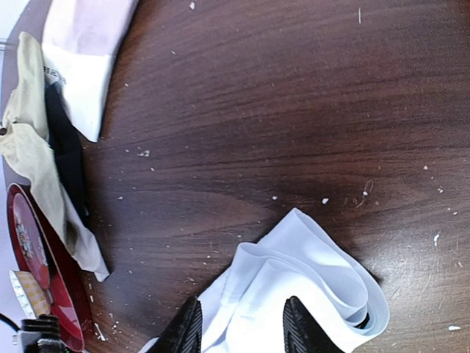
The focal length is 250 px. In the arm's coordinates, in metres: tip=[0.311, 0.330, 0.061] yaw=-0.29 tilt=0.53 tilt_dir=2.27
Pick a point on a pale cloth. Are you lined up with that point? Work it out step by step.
Pale cloth: at (28, 154)
Spot straight below the gripper: (268, 274)
Gap right in the picture ≈ -0.258 m
Gap up in the picture ≈ 0.066 m
Picture right, in the arm's axes = (cos(yaw), sin(yaw)) = (cos(-0.29), sin(-0.29)) = (0.958, -0.286)
Picture up, in the arm's axes = (-sin(yaw), cos(yaw)) = (0.286, 0.958)
Move = gap right * picture right + gap up * picture up = -0.258 * (0.958, -0.286) + 0.066 * (0.286, 0.958) = (-0.228, 0.137) m
New position = tip + move = (0.311, 0.330) + (-0.228, 0.137) = (0.083, 0.467) m
Distance to move = sqrt((-0.228)^2 + 0.137^2) = 0.266 m
Lined up (within 0.02 m)? 0.266 >= 0.02, so no
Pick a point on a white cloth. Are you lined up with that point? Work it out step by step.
White cloth: at (84, 33)
Spot straight below the gripper: (268, 274)
Gap right in the picture ≈ -0.180 m
Gap up in the picture ≈ 0.180 m
Picture right, in the arm's axes = (cos(yaw), sin(yaw)) = (cos(-0.29), sin(-0.29)) = (0.958, -0.286)
Picture up, in the arm's axes = (-sin(yaw), cos(yaw)) = (0.286, 0.958)
Move = gap right * picture right + gap up * picture up = -0.180 * (0.958, -0.286) + 0.180 * (0.286, 0.958) = (-0.121, 0.224) m
New position = tip + move = (0.311, 0.330) + (-0.121, 0.224) = (0.190, 0.554) m
Distance to move = sqrt((-0.121)^2 + 0.224^2) = 0.255 m
Lined up (within 0.02 m)? 0.255 >= 0.02, so no
